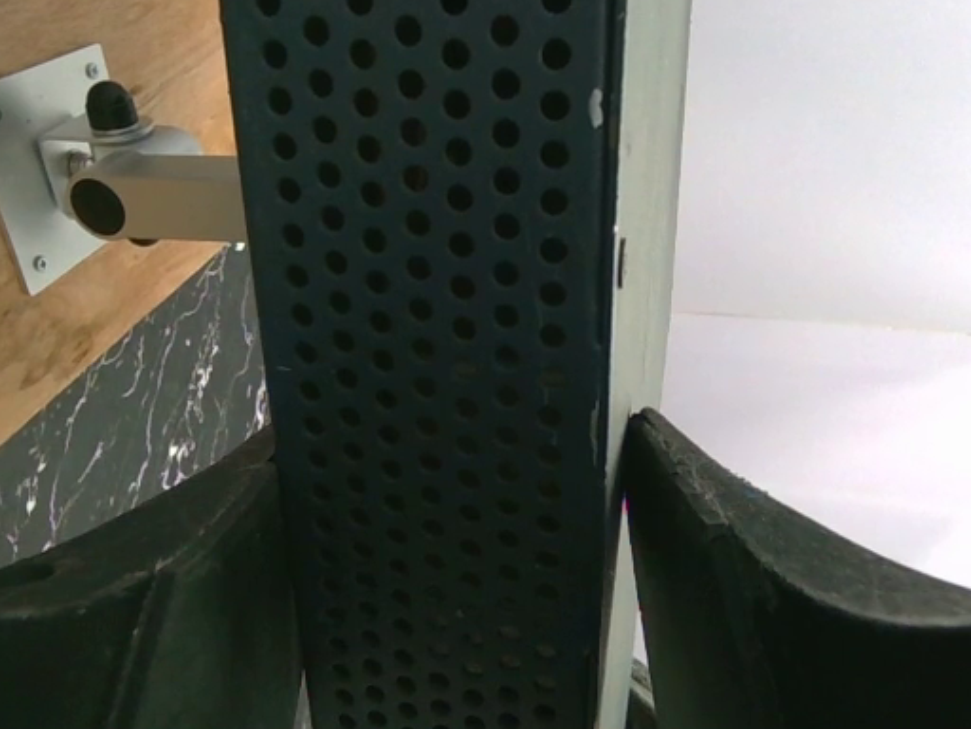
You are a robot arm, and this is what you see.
1. Please report the left/right offset of the metal bracket @ column 38, row 169 from the gripper. (Unit: m)
0.214 left
2. how far ahead of the gripper tips is the metal bracket @ column 38, row 169 along its axis
(Unit: m)
0.222
